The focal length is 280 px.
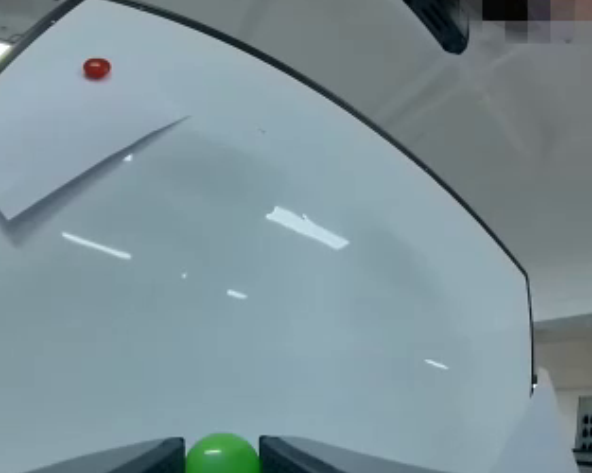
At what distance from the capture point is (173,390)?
0.178 metres

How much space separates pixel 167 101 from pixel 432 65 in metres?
2.276

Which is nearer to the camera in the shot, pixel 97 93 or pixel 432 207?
pixel 97 93

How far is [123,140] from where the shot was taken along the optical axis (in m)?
0.231

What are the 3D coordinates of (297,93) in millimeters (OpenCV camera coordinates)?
(8, -199, 397)

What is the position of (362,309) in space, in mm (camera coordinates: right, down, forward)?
(75, 79, 315)

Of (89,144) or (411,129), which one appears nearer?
(89,144)

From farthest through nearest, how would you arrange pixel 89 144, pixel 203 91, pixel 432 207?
pixel 432 207
pixel 203 91
pixel 89 144

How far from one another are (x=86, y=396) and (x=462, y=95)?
2.628m

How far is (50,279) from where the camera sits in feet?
0.519

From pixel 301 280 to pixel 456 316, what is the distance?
0.304m

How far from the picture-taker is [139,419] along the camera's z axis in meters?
0.156

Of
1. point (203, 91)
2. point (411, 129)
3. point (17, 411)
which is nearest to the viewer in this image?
point (17, 411)

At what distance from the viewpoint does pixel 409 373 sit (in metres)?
0.328

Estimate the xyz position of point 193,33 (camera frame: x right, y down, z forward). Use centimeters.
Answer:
(-12.2, -28.1, 34.3)

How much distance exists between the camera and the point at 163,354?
0.185 metres

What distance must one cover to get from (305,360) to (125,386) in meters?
0.161

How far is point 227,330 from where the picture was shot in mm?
221

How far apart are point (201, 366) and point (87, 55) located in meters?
0.345

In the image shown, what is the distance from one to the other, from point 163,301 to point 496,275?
66.7cm

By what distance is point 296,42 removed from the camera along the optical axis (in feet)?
6.805

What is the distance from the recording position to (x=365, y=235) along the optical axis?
1.184ft

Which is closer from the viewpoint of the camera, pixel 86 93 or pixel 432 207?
pixel 86 93
